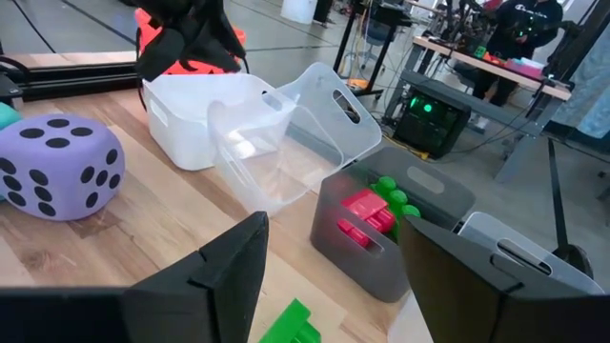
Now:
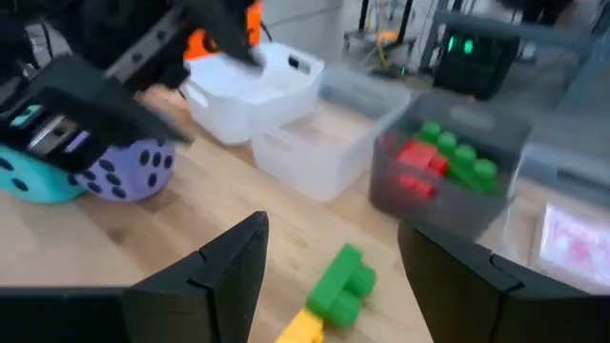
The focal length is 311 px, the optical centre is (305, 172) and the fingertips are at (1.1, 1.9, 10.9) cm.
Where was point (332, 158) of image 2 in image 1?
[286, 200]
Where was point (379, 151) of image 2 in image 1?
[329, 193]
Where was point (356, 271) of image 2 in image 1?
[302, 331]
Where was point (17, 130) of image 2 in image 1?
out of view
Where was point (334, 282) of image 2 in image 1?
[280, 340]
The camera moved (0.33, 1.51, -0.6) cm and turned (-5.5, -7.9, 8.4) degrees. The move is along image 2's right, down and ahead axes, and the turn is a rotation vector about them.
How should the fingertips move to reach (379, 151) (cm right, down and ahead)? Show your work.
Match in image 1: (329, 193)
Lens distortion: small
Corrected for the turn = (329, 193) rotated by (5.5, 7.9, -8.4) degrees = (373, 156)
Disparity in x = 373 - 379 = -6 px, too small to triangulate
Depth by eye ~ 31.5 cm
Right of the camera = (x - centre x) * depth / focal length = (379 - 305) * 31.5 / 311 = 7.5 cm
Down from the camera = (y - centre y) * depth / focal length = (151 - 172) * 31.5 / 311 = -2.1 cm
From the fingertips = (right, down, depth) - fingertips = (7.5, -2.1, 31.5) - (1.1, 1.9, 10.9) = (6.4, -4.0, 20.6) cm
If I closed now, would that point be between the fingertips? no
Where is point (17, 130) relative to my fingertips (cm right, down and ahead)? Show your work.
Match in image 1: out of view, so can't triangulate
Depth by eye ~ 16.2 cm
Right of the camera = (x - centre x) * depth / focal length = (17 - 305) * 16.2 / 311 = -15.0 cm
Down from the camera = (y - centre y) * depth / focal length = (130 - 172) * 16.2 / 311 = -2.2 cm
From the fingertips = (right, down, depth) - fingertips = (-15.0, -2.2, 16.2) - (1.1, 1.9, 10.9) = (-16.1, -4.1, 5.3) cm
If I closed now, would that point be between the fingertips? no
